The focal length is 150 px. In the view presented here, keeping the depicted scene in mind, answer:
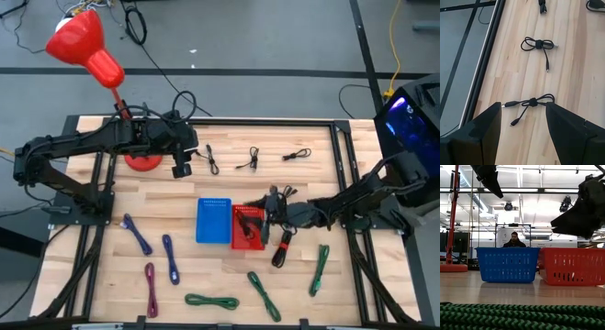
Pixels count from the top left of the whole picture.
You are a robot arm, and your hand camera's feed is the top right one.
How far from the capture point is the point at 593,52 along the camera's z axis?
0.375 meters

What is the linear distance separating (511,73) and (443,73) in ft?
4.924

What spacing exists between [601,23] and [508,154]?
0.405 meters

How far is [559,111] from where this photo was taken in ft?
0.297

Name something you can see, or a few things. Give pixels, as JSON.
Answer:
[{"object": "black cable", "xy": [527, 103]}]

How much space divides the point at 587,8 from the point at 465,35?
1620 mm

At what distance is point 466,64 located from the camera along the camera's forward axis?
1576mm

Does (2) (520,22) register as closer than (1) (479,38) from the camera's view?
Yes

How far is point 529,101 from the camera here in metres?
0.377

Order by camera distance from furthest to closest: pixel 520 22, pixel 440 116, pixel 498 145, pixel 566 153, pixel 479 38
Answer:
pixel 479 38, pixel 440 116, pixel 520 22, pixel 498 145, pixel 566 153

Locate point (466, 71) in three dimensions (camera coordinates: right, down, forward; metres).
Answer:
(-0.607, -0.120, 1.546)

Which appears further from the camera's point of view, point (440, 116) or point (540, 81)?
point (440, 116)

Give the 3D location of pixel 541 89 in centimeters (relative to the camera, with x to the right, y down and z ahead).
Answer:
(4.8, 1.8, 38.6)

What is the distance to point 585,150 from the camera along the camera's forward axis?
0.205 ft

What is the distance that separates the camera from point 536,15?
46.5cm

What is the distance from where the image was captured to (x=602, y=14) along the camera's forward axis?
39.9cm

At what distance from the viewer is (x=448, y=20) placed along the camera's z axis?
6.368 ft

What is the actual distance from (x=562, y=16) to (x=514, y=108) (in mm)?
296
